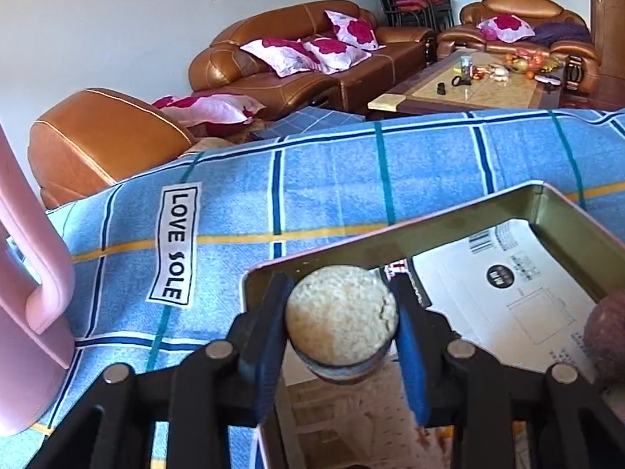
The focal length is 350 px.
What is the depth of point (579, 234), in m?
0.180
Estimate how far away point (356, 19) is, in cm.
276.7
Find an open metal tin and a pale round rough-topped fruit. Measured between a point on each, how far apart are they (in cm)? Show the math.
Open metal tin: at (567, 230), depth ≈ 19.1 cm
Pale round rough-topped fruit: at (341, 316), depth ≈ 9.8 cm
Difference in the image plane ≈ 14.7 cm
Depth difference = 19.1 - 9.8 = 9.3 cm
Distance = √(difference in the image plane² + depth difference²) = √(14.7² + 9.3²) = 17.4 cm
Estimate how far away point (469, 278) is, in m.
0.204
